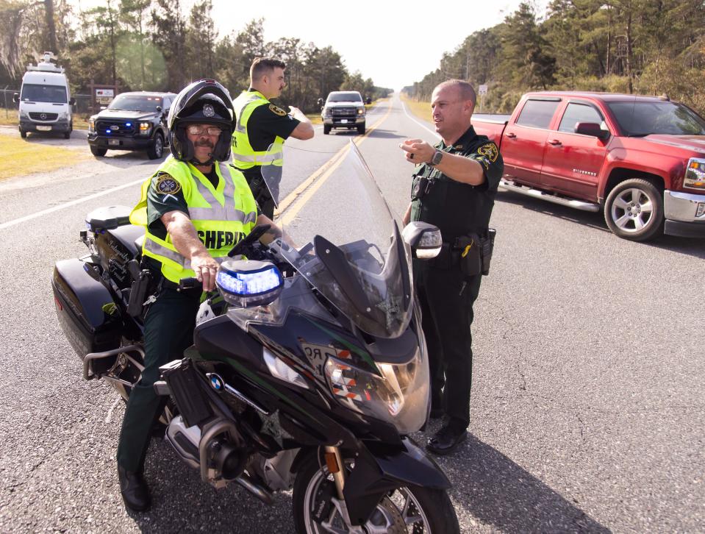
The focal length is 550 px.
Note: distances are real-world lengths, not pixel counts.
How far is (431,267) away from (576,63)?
4723 centimetres

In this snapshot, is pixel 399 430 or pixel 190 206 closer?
pixel 399 430

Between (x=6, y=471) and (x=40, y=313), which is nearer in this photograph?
(x=6, y=471)

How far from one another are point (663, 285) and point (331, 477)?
5241 mm

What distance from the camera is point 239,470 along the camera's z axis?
2195mm

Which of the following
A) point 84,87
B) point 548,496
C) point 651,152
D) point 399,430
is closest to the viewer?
point 399,430

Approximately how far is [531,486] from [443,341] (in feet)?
2.90

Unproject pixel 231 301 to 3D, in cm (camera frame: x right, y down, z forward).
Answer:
(-40, 12, 183)

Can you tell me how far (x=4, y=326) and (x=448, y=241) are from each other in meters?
3.60

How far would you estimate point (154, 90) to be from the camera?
49.4 m

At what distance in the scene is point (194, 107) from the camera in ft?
8.91

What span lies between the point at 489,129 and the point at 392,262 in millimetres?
9376

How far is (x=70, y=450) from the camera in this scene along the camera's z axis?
2.97 metres

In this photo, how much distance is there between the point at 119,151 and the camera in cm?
1800

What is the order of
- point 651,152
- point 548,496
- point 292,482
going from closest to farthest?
1. point 292,482
2. point 548,496
3. point 651,152

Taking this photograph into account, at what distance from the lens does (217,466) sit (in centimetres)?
215

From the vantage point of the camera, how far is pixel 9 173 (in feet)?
40.6

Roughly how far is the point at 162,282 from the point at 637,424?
9.64 feet

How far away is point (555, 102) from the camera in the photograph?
9.61 metres

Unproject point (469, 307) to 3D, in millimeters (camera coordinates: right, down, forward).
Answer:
(681, 233, 3229)

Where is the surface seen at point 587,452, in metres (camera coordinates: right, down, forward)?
(1.33, 1.05, 3.15)

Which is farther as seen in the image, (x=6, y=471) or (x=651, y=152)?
(x=651, y=152)

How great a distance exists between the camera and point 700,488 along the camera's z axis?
2.88 meters
